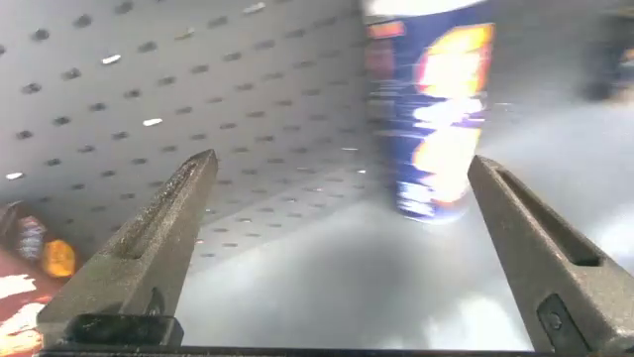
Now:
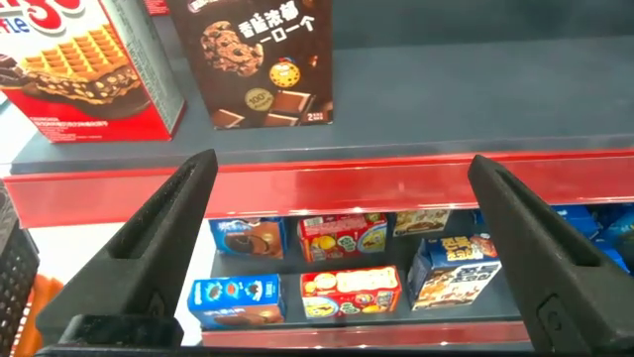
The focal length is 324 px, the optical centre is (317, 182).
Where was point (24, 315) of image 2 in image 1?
out of view
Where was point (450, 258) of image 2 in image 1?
out of view
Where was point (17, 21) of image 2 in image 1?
out of view
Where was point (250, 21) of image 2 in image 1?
out of view
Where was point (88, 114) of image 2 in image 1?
out of view
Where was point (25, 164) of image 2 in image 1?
out of view
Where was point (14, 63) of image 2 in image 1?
out of view
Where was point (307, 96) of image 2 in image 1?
out of view
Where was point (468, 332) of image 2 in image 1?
out of view
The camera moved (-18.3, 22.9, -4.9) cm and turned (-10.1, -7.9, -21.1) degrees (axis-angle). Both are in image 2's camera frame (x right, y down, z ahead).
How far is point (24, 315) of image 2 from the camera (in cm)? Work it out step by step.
Same point in image 1: out of view, so can't triangulate
Depth by eye ≈ 27.9 cm
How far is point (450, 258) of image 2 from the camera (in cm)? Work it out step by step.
Same point in image 1: out of view, so can't triangulate
Depth by eye ≈ 40.7 cm
